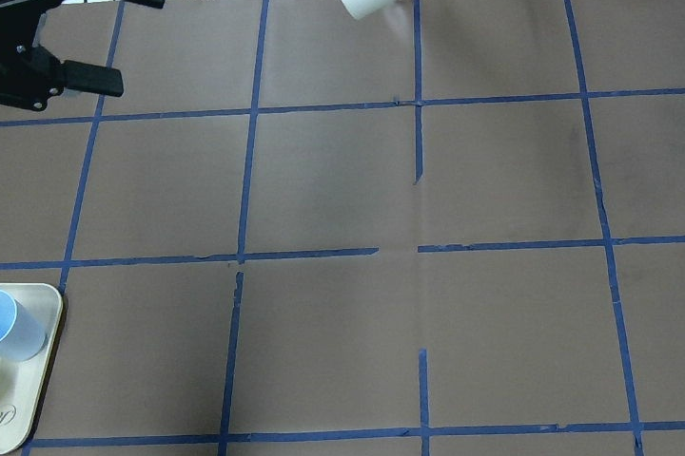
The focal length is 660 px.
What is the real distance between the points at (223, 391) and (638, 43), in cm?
77.7
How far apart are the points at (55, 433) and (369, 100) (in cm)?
61.1
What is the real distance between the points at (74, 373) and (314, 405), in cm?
31.0
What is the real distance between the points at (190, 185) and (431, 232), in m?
0.352
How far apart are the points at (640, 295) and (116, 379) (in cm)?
66.7
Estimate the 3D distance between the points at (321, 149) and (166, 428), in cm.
42.8
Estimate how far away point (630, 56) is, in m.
0.994
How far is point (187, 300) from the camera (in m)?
0.873
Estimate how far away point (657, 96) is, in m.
0.961
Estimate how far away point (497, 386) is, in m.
0.804
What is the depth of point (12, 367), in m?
0.841
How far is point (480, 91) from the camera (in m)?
0.986
